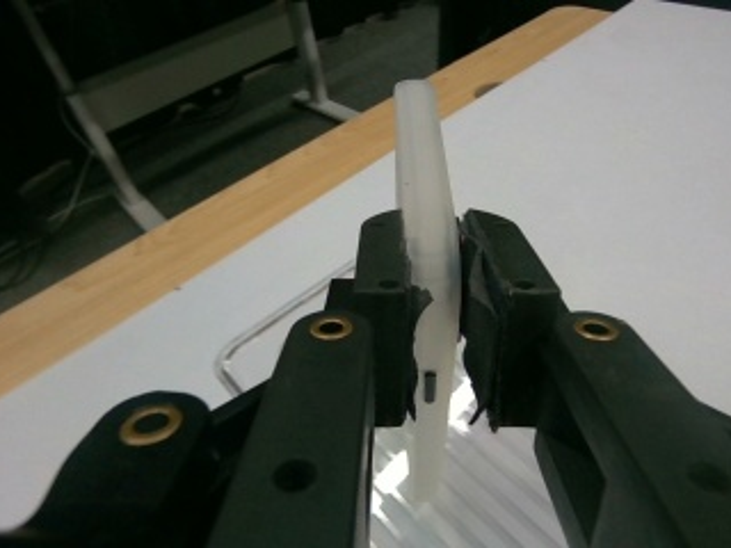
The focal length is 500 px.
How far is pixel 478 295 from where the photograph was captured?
0.300 feet

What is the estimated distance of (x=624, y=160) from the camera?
1.129 feet

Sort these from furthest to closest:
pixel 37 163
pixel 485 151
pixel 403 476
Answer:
1. pixel 37 163
2. pixel 485 151
3. pixel 403 476

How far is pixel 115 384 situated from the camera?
275mm

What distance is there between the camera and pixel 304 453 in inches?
2.13

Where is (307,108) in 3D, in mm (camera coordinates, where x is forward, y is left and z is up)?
(1929, 220, 637)

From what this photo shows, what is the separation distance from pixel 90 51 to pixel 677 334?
5.418ft

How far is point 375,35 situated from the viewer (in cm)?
235.4

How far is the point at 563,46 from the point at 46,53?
1.298 m

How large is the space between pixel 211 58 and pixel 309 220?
151.0cm

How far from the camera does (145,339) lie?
0.294 meters

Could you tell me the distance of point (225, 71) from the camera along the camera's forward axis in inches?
66.28

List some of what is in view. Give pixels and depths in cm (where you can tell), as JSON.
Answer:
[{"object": "rack", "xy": [489, 503], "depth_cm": 19.8}, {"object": "plate", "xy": [421, 147]}]

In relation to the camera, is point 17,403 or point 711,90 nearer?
point 17,403

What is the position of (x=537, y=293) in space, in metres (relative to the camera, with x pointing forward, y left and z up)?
(0.078, -0.028, -0.003)

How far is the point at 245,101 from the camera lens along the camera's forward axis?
2.081 meters

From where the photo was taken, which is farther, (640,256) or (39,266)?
(39,266)

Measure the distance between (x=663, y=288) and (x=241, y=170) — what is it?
1600mm
